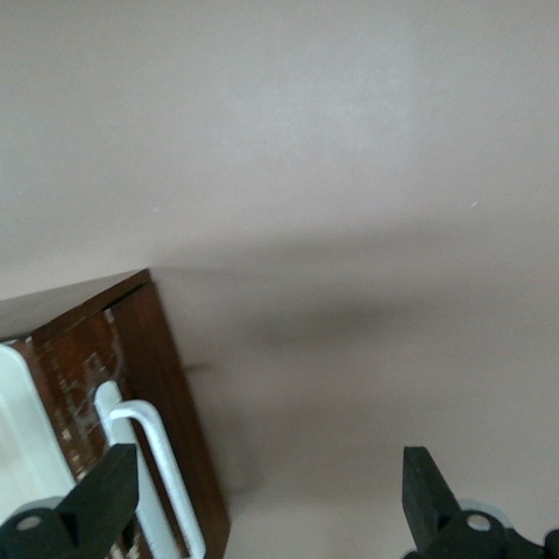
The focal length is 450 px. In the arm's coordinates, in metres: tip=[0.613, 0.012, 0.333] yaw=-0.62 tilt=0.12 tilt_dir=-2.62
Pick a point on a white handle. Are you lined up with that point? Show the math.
White handle: pixel (168, 465)
Where the gripper would land: (303, 249)
Gap right in the picture ≈ -0.107 m
Gap up in the picture ≈ -0.148 m
Picture right, in the arm's axes = (cos(yaw), sin(yaw)) = (cos(-0.62), sin(-0.62)) = (0.814, -0.581)
Picture up, in the arm's axes = (-sin(yaw), cos(yaw)) = (0.581, 0.814)
Move = gap right · picture right + gap up · picture up = -0.107 · (0.814, -0.581) + (-0.148) · (0.581, 0.814) = (-0.173, -0.058) m
New position = tip + move = (0.613, 0.012) + (-0.173, -0.058) = (0.440, -0.046) m
Distance to move = √((-0.173)² + (-0.058)²) = 0.182 m
Lined up (within 0.02 m)? 0.182 ≥ 0.02, so no
